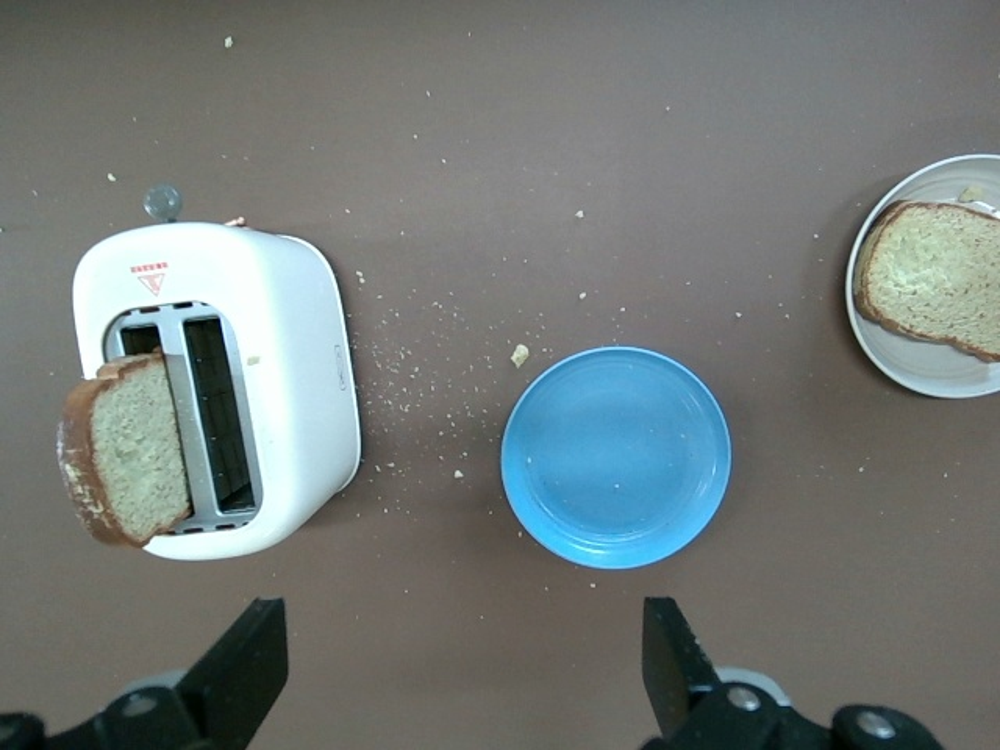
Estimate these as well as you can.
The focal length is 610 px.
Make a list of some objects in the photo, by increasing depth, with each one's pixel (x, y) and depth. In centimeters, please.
- bread slice: [119, 450]; 33.9 cm
- white toaster: [249, 325]; 37.8 cm
- bread slice: [924, 271]; 49.7 cm
- white plate: [941, 371]; 52.1 cm
- blue plate: [613, 457]; 54.4 cm

